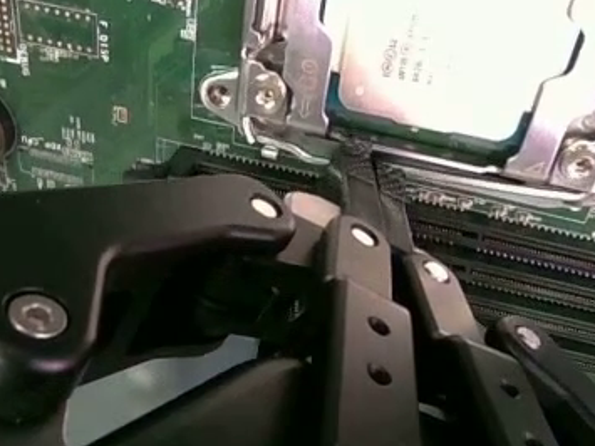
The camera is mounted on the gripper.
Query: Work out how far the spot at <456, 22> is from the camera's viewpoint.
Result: ~5.1 inches
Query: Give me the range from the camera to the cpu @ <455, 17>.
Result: ~5.1 inches
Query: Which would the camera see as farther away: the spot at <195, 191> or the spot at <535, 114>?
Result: The spot at <535, 114>
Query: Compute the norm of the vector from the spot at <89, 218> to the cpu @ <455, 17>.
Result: ~3.2 inches
